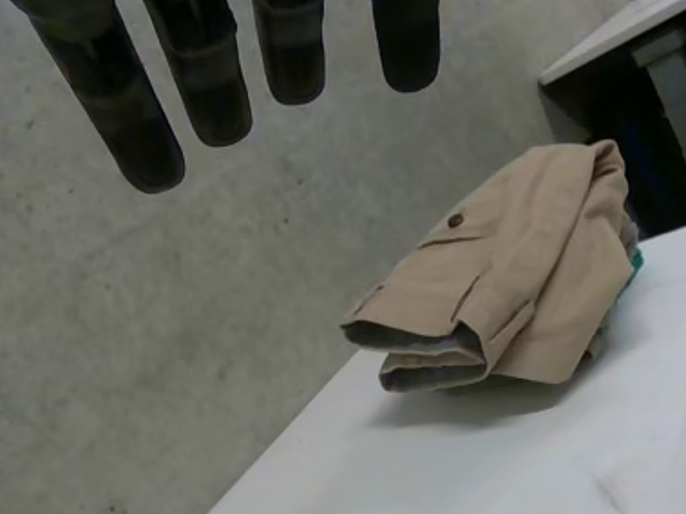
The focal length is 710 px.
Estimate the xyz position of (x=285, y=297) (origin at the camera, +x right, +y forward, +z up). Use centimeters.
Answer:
(-7.6, 97.0, -5.6)

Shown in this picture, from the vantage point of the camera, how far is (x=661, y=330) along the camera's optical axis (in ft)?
1.820

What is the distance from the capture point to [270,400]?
89.8 cm

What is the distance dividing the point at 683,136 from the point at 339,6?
893mm

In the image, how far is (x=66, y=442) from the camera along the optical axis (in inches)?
28.20

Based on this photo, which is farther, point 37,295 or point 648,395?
point 37,295

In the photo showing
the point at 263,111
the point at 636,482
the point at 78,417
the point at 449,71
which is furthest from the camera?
the point at 449,71

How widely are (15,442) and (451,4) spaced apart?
1242 mm

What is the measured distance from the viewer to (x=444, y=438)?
605mm

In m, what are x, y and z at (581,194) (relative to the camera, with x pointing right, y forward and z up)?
(0.196, 0.572, 0.052)

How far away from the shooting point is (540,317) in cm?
53.7

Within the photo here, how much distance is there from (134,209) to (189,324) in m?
0.146

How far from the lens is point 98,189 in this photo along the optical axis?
2.735 ft

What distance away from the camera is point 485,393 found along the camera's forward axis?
0.636m

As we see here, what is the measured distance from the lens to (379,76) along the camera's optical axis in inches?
50.33

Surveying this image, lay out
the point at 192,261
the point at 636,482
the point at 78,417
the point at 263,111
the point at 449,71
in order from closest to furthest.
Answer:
the point at 636,482 < the point at 78,417 < the point at 192,261 < the point at 263,111 < the point at 449,71

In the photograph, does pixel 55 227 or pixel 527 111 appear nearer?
pixel 55 227

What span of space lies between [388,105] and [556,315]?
80.7cm

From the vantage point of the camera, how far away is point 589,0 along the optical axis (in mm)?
2197

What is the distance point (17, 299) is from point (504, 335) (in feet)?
1.591

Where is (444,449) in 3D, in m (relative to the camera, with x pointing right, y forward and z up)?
(0.086, 0.587, -0.164)

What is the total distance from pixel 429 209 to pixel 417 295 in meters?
0.666

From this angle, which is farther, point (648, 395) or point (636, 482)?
point (648, 395)
